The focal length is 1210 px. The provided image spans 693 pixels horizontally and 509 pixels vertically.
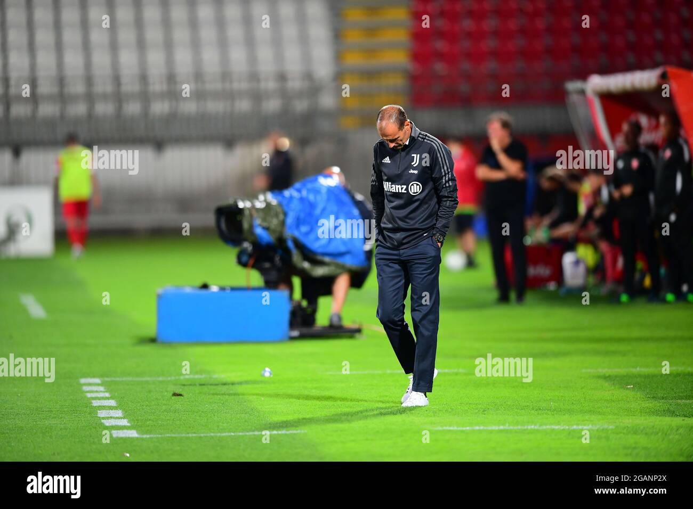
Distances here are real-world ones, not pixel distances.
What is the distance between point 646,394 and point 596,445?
1.89 metres

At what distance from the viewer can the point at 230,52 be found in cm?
3309

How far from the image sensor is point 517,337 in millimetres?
11680

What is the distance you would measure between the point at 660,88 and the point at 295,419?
8871 millimetres

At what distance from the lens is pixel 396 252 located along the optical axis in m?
7.85

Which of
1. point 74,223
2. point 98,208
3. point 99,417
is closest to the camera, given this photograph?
point 99,417

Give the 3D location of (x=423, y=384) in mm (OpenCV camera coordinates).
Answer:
(499, 842, 7820)

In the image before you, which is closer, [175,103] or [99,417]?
[99,417]

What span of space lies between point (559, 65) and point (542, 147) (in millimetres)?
2503

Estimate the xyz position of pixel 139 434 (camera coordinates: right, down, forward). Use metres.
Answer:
(-1.21, 1.05, 7.03)

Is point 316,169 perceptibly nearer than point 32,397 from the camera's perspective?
No

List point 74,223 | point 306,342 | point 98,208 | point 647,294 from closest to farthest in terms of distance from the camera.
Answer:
point 306,342 < point 647,294 < point 74,223 < point 98,208

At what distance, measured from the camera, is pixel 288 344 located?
11383 mm

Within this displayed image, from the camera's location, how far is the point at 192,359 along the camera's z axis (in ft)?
34.0

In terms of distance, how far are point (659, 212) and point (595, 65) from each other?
17.9m

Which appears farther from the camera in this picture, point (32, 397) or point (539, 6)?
point (539, 6)

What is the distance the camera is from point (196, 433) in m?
7.05

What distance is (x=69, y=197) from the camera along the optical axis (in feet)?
77.8

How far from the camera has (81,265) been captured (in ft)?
70.9

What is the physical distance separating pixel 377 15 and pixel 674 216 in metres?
20.3

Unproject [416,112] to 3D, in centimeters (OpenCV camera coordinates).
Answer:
(172, -350, 2956)

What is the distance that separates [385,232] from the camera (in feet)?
26.0

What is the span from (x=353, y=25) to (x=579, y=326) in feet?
71.1
